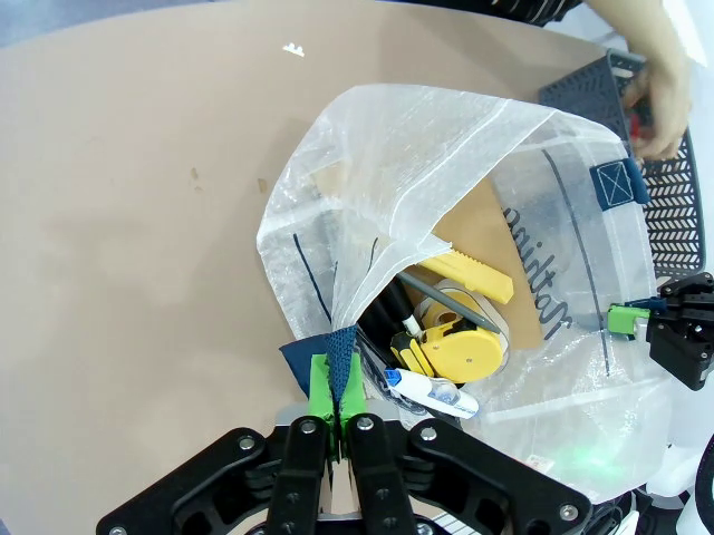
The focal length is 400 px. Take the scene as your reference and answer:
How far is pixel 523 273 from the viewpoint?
260mm

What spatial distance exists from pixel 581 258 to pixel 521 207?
5.5 cm

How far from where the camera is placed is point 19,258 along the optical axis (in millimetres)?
259

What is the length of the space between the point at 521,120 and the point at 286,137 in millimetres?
264

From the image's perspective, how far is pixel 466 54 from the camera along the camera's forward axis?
1.327ft

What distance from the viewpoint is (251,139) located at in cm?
33.1

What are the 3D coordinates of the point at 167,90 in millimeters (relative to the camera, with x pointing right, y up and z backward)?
(-176, 176, -300)

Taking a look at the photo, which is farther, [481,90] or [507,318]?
[481,90]

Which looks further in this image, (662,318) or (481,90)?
(481,90)

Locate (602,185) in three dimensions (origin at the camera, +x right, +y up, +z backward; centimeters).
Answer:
(14.7, 6.4, -21.3)

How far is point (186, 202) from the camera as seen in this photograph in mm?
315

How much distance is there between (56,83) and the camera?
0.841ft

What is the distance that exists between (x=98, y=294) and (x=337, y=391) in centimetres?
27.1

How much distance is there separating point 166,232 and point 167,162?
61 millimetres

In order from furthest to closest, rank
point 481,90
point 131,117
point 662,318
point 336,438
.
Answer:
point 481,90 > point 131,117 > point 662,318 > point 336,438

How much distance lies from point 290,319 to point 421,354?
0.135 meters

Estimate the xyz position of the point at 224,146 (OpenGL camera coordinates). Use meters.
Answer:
(-0.123, 0.124, -0.323)

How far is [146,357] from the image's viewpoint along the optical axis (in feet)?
1.012

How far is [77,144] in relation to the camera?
0.897 feet

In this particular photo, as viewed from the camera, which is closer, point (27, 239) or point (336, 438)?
point (336, 438)

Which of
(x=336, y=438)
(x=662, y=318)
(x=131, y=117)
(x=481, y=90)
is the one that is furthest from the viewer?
(x=481, y=90)

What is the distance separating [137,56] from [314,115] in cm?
18.1

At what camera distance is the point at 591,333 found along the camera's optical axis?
0.270 m
